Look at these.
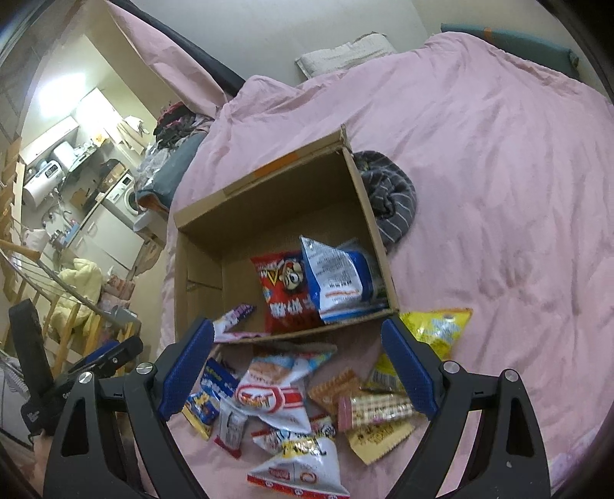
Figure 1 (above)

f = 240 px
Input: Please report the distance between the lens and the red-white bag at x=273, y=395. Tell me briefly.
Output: I'd estimate 8 in.
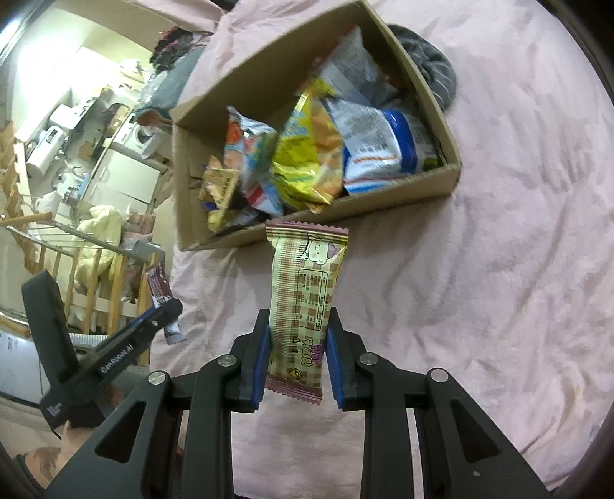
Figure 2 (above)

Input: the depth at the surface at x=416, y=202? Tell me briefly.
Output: It's 7 in away.
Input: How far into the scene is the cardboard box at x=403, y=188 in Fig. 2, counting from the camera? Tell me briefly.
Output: Around 5 in.
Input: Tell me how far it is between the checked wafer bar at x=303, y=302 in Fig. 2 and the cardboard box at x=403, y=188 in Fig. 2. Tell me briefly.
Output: They're about 4 in apart.
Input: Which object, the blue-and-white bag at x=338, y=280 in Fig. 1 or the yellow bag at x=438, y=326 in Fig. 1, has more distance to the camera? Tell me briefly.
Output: The blue-and-white bag is further away.
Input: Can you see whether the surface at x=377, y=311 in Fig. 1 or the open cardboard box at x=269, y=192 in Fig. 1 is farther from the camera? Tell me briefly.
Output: The open cardboard box at x=269, y=192 in Fig. 1 is farther.
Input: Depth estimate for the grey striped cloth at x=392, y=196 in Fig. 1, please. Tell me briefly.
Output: Approximately 12 in.
